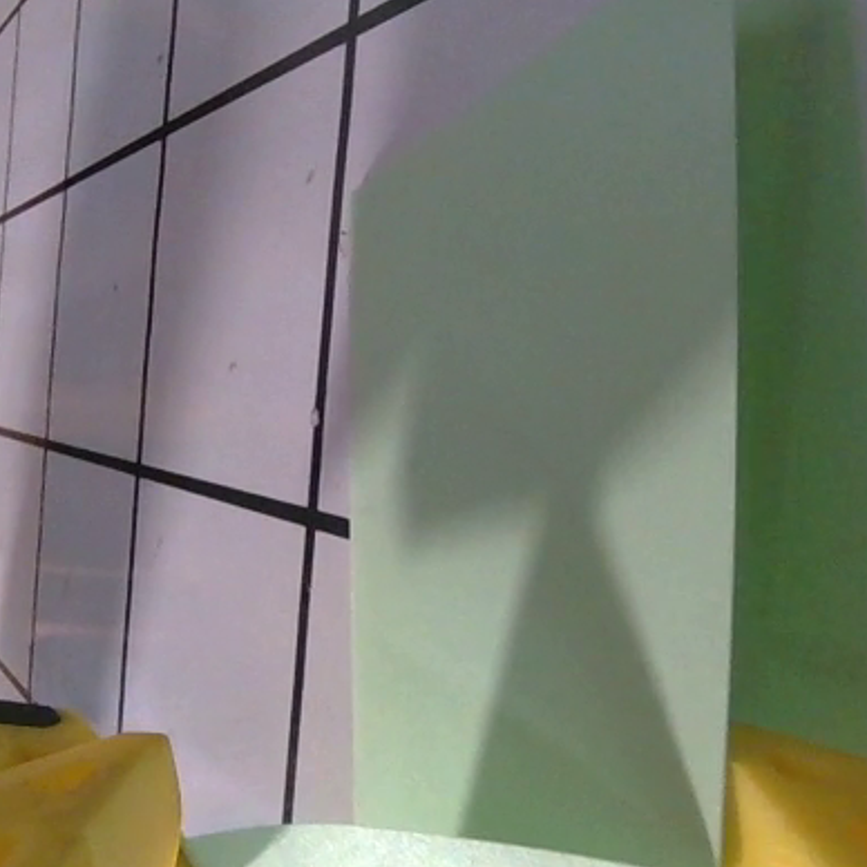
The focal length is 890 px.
How far are the gripper fingertips from the paper at (561, 461) (mm)? Digits only.
=> 50
